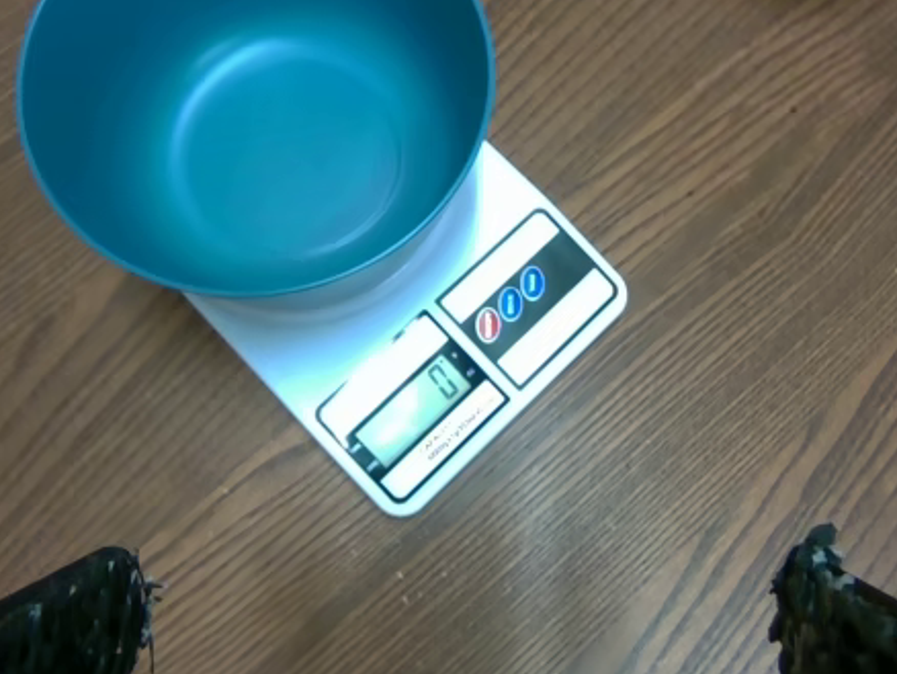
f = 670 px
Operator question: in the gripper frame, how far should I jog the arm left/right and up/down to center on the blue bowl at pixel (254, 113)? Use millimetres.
The alignment correction needed for the blue bowl at pixel (254, 113) in the end effector's frame is 96 millimetres to the left and 37 millimetres up.
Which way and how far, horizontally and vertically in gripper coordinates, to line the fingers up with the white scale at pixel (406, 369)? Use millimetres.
The sideways and vertical offset from the gripper's axis to the white scale at pixel (406, 369) is 28 millimetres to the left and 65 millimetres down.
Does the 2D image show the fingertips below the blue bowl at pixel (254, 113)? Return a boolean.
True.
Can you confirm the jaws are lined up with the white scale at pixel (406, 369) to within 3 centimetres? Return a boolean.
false
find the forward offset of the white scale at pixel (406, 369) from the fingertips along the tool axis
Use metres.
Still 0.192 metres.
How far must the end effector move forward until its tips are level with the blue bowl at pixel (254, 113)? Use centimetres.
It's 24.3 centimetres.
